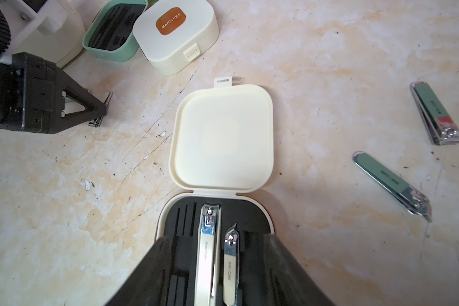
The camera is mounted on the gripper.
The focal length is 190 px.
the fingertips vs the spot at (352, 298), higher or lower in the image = higher
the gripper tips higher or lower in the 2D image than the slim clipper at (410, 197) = lower
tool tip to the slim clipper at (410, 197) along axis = 50 millimeters
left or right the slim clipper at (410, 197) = right
